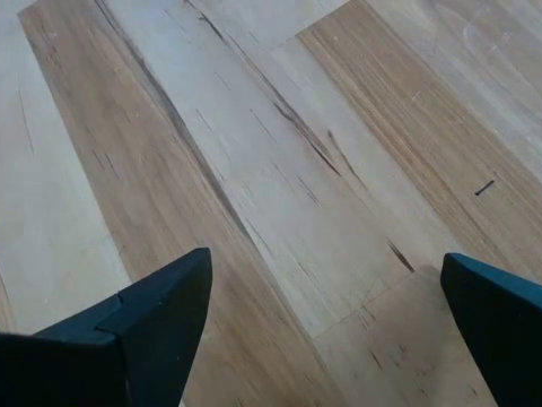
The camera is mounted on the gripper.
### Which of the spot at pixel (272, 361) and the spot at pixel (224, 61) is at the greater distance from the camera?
spot at pixel (224, 61)

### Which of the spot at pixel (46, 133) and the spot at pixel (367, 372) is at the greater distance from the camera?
spot at pixel (46, 133)

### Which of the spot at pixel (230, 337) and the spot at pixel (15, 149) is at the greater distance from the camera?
spot at pixel (15, 149)

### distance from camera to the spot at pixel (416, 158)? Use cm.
12.2

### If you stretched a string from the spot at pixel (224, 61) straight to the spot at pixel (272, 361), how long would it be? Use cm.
11.5

